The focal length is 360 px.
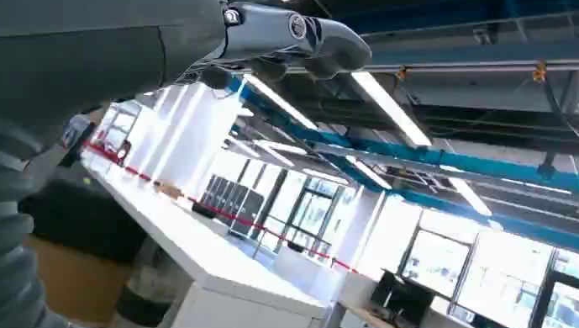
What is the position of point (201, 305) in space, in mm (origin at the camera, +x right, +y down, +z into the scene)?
(-90, 144, 366)

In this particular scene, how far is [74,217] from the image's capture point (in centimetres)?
62.8

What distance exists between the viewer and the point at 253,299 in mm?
399

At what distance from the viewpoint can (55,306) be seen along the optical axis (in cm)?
61.0

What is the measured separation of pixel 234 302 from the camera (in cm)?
38.8

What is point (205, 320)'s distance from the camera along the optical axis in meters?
0.37

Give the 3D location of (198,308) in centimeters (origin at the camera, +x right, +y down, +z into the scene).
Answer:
(-9.2, 14.6, 36.5)

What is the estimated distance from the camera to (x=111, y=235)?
660 millimetres

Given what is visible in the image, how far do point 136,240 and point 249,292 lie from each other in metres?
0.38

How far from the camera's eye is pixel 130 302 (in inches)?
21.57

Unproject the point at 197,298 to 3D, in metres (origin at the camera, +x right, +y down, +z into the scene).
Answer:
(-0.093, 0.136, 0.362)

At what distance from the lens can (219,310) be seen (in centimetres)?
38.0

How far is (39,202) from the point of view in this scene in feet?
1.97
